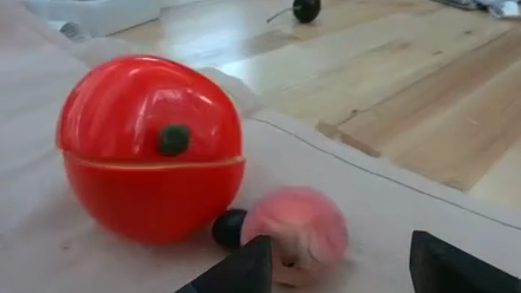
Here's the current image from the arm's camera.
Operator: When packing items in order from the camera's right side to its left side, would the gripper be packed before the red tomato-like toy?
Robot: yes
Operator: Suppose a robot must pull the red tomato-like toy, not push it, so it ends up further off-centre in the image. Which side of the red tomato-like toy should the gripper hold, right or left?
Robot: left
